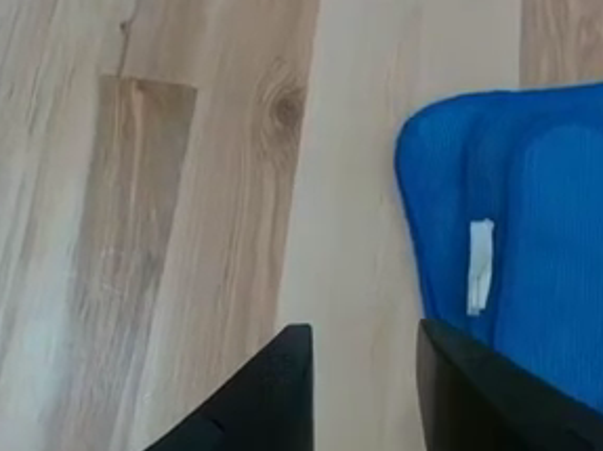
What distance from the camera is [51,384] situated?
238 mm

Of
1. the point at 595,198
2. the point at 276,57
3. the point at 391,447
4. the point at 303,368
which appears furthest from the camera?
the point at 276,57

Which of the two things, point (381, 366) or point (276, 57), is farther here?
point (276, 57)

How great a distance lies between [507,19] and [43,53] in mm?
197

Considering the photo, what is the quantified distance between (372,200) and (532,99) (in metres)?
0.08

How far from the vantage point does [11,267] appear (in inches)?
9.84

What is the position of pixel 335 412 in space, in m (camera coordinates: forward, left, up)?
(0.242, -0.012, -0.067)

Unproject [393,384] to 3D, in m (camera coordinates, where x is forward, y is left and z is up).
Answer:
(0.247, -0.034, -0.058)

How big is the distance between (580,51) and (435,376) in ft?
0.81

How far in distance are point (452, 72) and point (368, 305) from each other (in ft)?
0.35

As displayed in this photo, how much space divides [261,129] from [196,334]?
0.09 m

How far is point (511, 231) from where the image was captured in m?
0.26

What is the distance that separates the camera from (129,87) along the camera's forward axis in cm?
27.6

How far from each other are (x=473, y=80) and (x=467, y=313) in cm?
10.2

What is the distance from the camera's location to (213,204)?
263mm

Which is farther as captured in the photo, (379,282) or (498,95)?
(498,95)

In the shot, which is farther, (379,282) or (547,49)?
(547,49)

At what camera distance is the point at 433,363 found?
3.67 inches

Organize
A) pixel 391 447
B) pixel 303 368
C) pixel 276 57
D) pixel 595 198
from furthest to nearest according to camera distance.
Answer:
pixel 276 57, pixel 595 198, pixel 391 447, pixel 303 368

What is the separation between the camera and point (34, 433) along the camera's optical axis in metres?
0.23

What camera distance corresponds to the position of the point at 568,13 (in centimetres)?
30.1

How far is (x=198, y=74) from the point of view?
0.28m

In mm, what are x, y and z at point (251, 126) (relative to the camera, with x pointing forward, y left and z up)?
(274, 20, 39)
